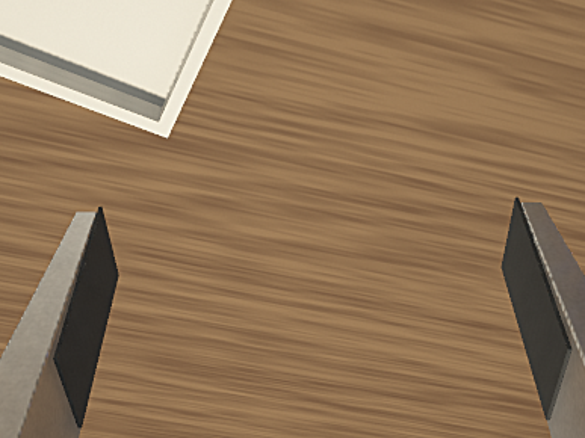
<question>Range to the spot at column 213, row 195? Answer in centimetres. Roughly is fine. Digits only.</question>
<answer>31</answer>
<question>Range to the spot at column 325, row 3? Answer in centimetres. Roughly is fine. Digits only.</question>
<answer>26</answer>
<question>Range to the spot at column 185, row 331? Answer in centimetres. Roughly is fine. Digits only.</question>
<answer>36</answer>
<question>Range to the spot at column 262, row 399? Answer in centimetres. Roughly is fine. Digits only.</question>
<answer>40</answer>
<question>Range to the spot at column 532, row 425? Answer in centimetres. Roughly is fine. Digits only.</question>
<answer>42</answer>
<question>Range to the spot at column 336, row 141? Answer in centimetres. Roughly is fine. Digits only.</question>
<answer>29</answer>
